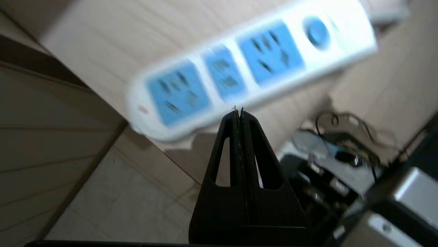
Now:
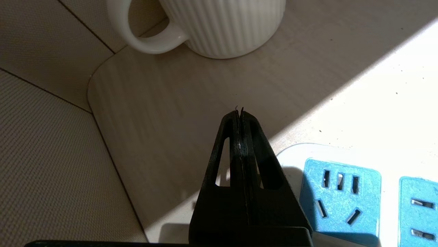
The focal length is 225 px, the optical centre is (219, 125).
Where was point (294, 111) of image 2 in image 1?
out of view
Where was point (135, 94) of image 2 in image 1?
out of view
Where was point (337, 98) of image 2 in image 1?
out of view
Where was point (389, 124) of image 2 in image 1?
out of view
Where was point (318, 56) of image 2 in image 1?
out of view
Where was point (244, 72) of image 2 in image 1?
out of view
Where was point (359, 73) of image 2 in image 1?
out of view
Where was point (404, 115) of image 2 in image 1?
out of view
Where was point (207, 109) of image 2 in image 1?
out of view
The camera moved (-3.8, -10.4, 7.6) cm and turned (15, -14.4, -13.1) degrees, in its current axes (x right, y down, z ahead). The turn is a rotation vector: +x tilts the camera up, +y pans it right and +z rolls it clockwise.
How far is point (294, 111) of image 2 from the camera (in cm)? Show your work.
Match in image 1: out of view, so can't triangulate
Depth: about 17.8 cm
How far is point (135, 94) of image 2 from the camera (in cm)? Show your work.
Match in image 1: out of view, so can't triangulate
Depth: about 21.2 cm
